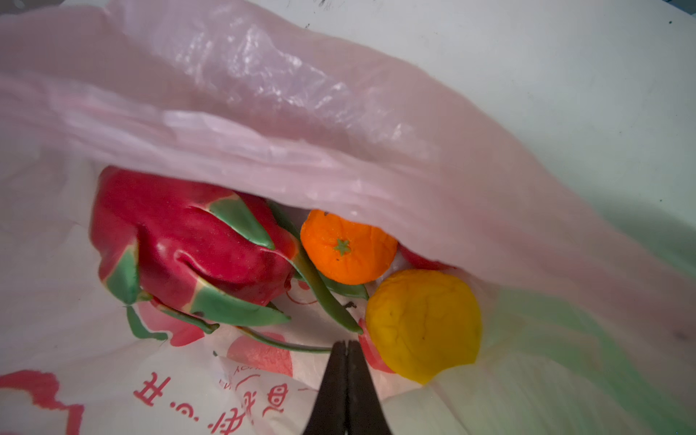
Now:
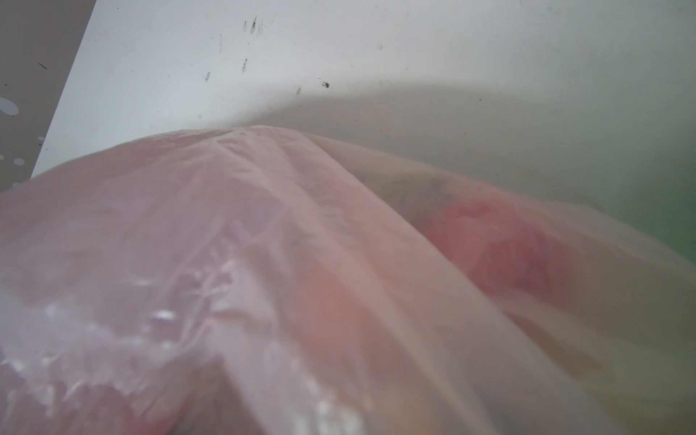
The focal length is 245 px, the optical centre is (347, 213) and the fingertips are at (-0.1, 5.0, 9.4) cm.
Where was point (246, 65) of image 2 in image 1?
[309, 25]
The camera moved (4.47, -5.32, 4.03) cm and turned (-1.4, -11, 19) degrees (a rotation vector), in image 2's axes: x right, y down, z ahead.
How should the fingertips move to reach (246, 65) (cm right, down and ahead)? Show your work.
Match in image 1: (309, 25)
Lens distortion: small, but non-square pixels can throw off triangulation
Depth by eye ≈ 21.9 cm
Right of the camera ≈ -9.0 cm
Down from the camera ≈ -12.5 cm
From the fingertips = (right, down, depth) - fingertips = (-9.0, -12.5, 21.9) - (-0.1, 5.0, 9.4) = (-8.9, -17.5, 12.5) cm
Between the fingers? no
